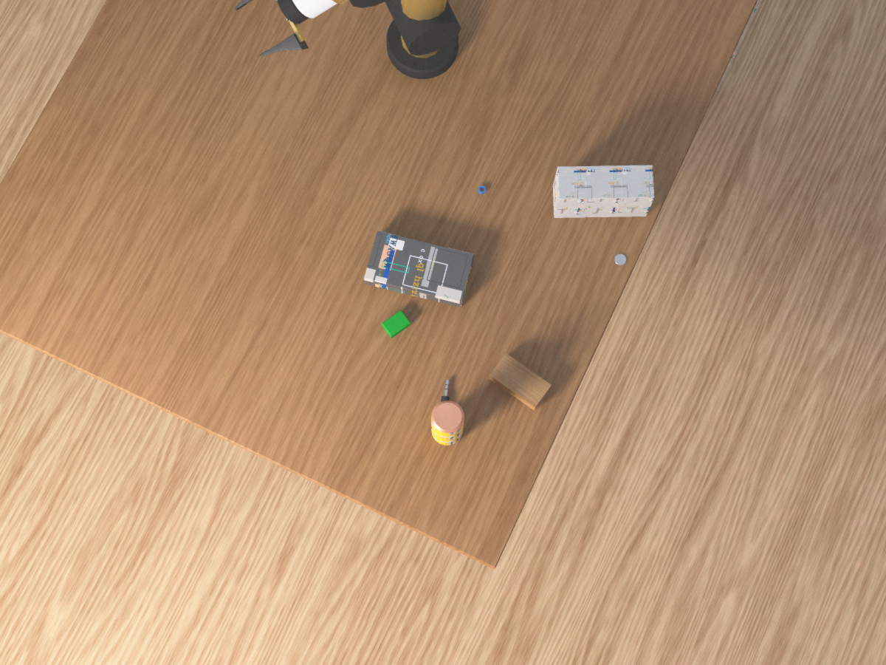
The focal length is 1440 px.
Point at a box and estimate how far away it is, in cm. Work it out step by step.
Pixel: (602, 191)
Edge pixels: (553, 192), (653, 190)
Size in the image = √((653 − 553)² + (192 − 190)²) = 100 px
Real size ≈ 17.0 cm
Depth = focal length × real size / size in the image = 1440 × 17.0 / 100 = 244.8 cm
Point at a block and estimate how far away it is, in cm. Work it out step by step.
Pixel: (520, 381)
Edge pixels: (497, 365), (543, 398)
Size in the image = √((543 − 497)² + (398 − 365)²) = 57 px
Real size ≈ 9.5 cm
Depth = focal length × real size / size in the image = 1440 × 9.5 / 57 = 240.0 cm
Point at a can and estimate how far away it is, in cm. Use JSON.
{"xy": [447, 423], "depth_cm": 231.4}
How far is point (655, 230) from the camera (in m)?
3.35
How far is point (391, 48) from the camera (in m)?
2.57
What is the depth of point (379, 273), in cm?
247.1
